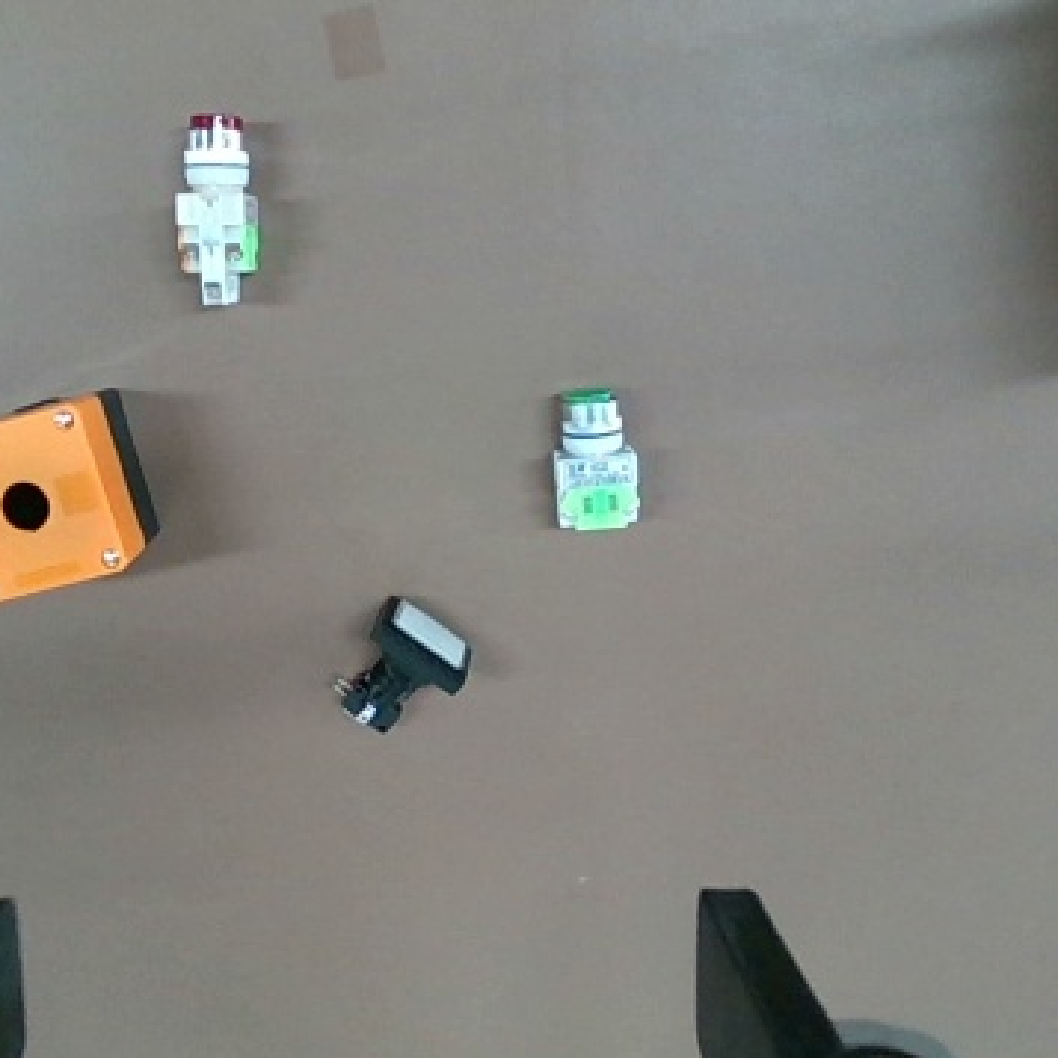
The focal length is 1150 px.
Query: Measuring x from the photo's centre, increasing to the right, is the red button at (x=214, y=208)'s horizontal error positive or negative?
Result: Negative.
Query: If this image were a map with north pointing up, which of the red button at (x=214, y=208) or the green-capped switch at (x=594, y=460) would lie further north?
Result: The red button.
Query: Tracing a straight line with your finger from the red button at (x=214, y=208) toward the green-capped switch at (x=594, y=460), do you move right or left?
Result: Right.
